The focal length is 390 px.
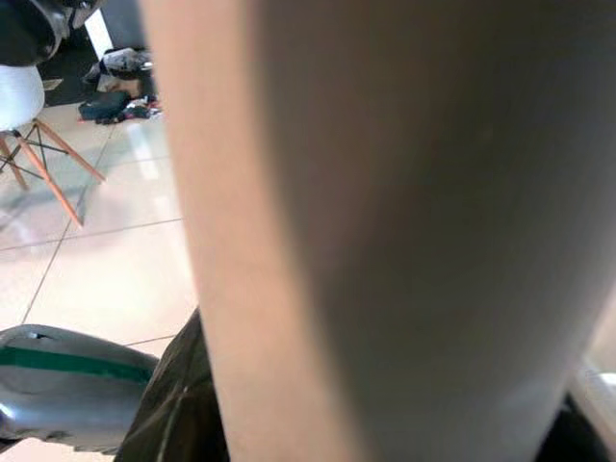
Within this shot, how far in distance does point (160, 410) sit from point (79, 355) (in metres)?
0.290

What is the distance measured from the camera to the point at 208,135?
0.170ft

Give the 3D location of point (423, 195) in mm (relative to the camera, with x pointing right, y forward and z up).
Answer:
(14, 48, 4)

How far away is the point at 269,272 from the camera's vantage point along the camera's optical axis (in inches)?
2.14

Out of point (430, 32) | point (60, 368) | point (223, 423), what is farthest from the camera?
point (60, 368)

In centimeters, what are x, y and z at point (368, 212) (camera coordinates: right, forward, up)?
(0.8, 4.9, 0.2)

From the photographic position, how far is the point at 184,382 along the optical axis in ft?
0.211

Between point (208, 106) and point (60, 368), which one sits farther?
point (60, 368)

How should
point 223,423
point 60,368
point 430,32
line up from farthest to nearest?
point 60,368 → point 223,423 → point 430,32

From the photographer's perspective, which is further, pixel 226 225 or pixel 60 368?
pixel 60 368

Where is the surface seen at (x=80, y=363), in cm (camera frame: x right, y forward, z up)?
(-17.2, 29.6, -10.5)

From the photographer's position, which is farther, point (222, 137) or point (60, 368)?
point (60, 368)

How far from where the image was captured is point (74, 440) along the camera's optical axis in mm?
294

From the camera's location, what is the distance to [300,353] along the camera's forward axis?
0.057 meters

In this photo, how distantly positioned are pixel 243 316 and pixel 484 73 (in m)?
0.045

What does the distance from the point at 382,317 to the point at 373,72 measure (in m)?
0.032

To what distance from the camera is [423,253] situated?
51 mm

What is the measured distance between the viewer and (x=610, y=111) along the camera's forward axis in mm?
47

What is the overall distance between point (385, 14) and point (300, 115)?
0.014 m

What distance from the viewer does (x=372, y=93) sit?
0.046 m

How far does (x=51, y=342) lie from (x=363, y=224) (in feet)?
1.052

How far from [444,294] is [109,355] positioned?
0.337 m

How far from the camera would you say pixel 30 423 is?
0.267 m
